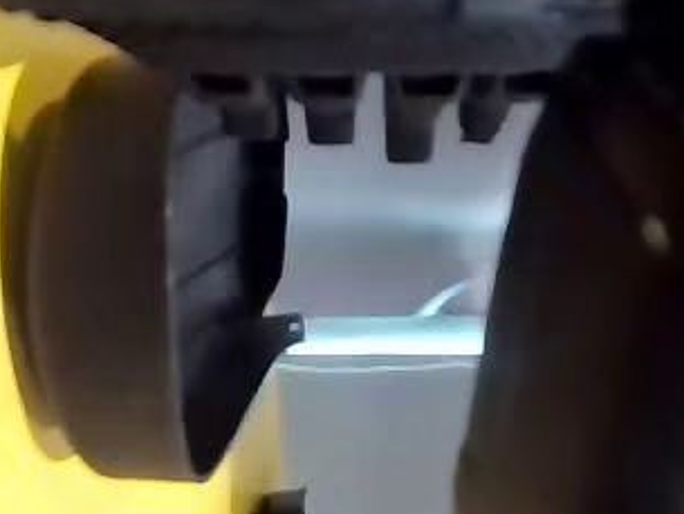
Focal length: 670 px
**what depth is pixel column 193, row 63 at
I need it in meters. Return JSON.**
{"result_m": 0.077}

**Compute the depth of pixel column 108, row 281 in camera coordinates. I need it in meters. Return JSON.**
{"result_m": 0.160}

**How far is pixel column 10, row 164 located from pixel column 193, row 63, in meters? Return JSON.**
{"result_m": 0.109}

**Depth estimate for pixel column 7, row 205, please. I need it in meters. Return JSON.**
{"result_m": 0.165}

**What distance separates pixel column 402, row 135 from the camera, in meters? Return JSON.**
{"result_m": 0.120}

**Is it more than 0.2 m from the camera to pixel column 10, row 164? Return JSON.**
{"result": false}

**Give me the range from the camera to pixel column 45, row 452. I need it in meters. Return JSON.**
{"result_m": 0.187}

